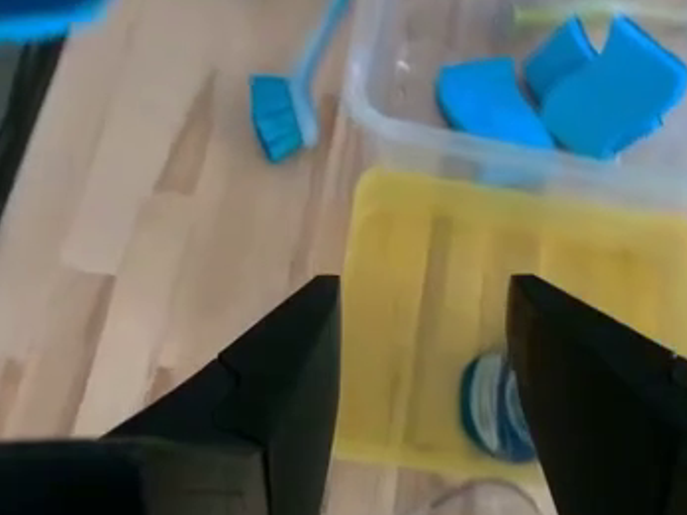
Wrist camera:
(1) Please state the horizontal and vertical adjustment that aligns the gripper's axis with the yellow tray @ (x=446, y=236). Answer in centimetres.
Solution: right: 4 cm, down: 15 cm
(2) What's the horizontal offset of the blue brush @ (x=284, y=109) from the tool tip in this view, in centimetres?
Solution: left: 8 cm
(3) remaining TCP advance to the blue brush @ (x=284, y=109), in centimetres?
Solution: 38 cm
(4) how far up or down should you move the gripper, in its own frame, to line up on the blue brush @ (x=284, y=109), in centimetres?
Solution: down: 6 cm
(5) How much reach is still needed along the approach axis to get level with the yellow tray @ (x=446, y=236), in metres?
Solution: 0.35 m
